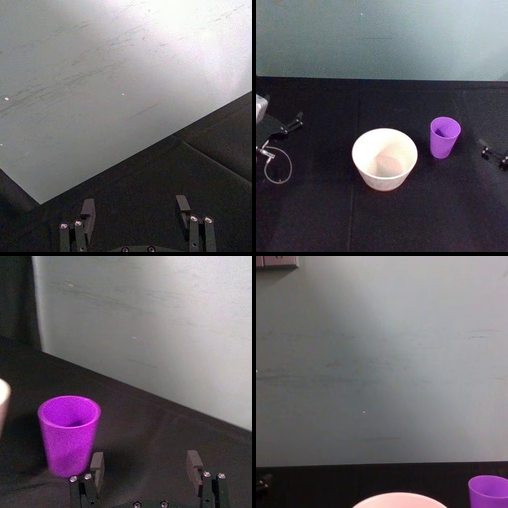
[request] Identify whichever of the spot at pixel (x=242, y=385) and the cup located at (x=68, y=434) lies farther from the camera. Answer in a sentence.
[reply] It would be the spot at pixel (x=242, y=385).
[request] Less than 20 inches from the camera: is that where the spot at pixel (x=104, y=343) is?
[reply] Nope.
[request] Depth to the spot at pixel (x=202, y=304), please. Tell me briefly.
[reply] Close to 25.1 inches.
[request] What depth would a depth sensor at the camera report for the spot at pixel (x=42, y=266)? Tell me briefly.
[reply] Around 35.2 inches.
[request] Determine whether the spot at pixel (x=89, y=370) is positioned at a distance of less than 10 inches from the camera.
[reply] Nope.
